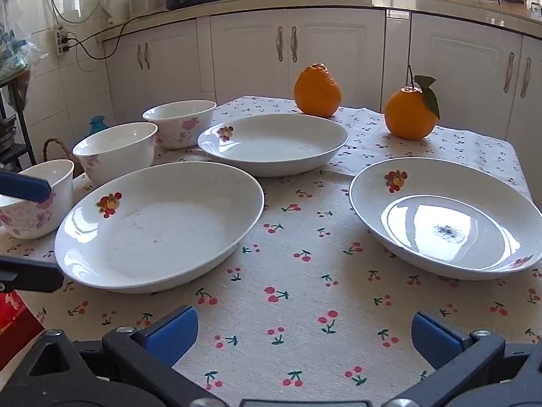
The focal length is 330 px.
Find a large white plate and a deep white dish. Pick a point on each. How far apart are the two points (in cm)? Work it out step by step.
Large white plate: at (268, 145), depth ≈ 43.8 cm
Deep white dish: at (114, 152), depth ≈ 30.6 cm
Offset in the image plane ≈ 15.7 cm
Depth offset = 43.8 - 30.6 = 13.2 cm
Distance = √(offset in the image plane² + depth offset²) = √(15.7² + 13.2²) = 20.5 cm
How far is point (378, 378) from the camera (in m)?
0.168
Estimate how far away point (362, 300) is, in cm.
21.7
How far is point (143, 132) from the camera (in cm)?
37.9
